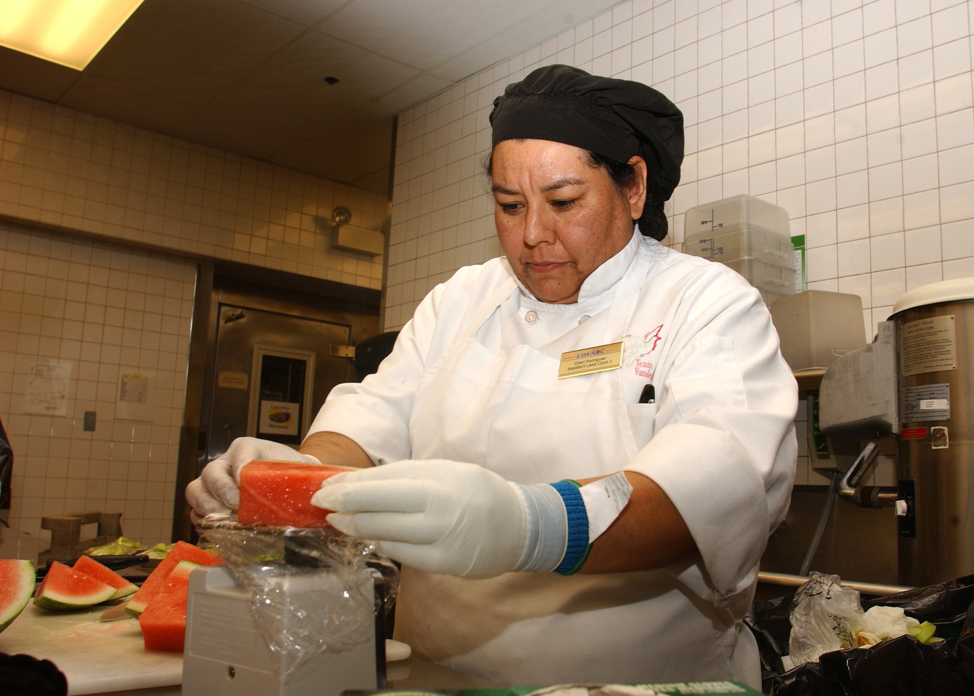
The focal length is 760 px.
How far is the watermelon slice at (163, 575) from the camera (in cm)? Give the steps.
Edges: (127, 611), (214, 554)
Physical span ≈ 20.4 cm
Apparent span = √((214 − 127)² + (611 − 554)²) = 104 px
Distance from the camera = focal length × physical span ÷ apparent span = 760 × 20.4 ÷ 104 = 149.1 cm
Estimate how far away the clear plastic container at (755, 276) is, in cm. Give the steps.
Edges: (721, 262), (794, 282)
Physical span ≈ 25.9 cm
Apparent span = √((794 − 721)² + (282 − 262)²) = 76 px
Distance from the camera = focal length × physical span ÷ apparent span = 760 × 25.9 ÷ 76 = 259.0 cm
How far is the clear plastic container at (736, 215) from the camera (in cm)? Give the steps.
Edges: (684, 218), (788, 216)
Physical span ≈ 36.8 cm
Apparent span = √((788 − 684)² + (218 − 216)²) = 104 px
Distance from the camera = focal length × physical span ÷ apparent span = 760 × 36.8 ÷ 104 = 268.9 cm
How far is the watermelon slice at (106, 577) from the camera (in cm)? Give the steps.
Edges: (76, 561), (130, 595)
Physical span ≈ 13.6 cm
Apparent span = √((130 − 76)² + (595 − 561)²) = 64 px
Distance from the camera = focal length × physical span ÷ apparent span = 760 × 13.6 ÷ 64 = 161.5 cm
